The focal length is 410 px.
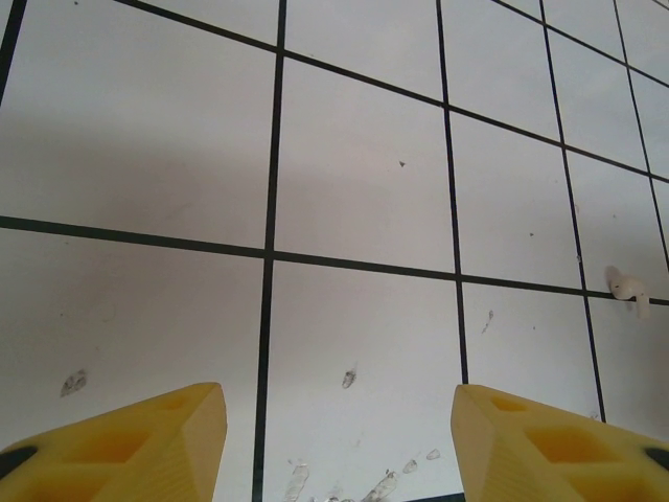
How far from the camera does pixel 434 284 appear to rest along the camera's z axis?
20.3cm

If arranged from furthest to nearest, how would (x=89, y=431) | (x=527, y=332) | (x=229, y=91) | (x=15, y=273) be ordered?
(x=527, y=332), (x=229, y=91), (x=15, y=273), (x=89, y=431)

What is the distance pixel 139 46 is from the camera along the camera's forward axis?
167mm

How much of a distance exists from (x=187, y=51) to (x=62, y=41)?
0.046 meters

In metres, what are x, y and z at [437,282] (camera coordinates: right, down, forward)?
(0.052, 0.015, 0.205)

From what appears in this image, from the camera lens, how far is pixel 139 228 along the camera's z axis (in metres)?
0.151

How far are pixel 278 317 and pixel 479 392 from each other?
0.099m

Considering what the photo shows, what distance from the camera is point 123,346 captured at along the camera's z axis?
0.461 ft

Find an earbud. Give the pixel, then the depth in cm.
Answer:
[627,288], 26.9 cm

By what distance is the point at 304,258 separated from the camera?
0.581ft

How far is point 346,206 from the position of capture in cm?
19.2

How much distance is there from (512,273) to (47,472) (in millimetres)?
222

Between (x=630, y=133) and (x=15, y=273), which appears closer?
(x=15, y=273)

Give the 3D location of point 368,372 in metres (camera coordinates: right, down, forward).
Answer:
(0.015, 0.051, 0.177)

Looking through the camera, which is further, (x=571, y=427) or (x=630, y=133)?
(x=630, y=133)

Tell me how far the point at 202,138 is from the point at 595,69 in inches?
12.39

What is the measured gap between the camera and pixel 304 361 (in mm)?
167

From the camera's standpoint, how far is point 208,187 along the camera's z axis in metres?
0.166
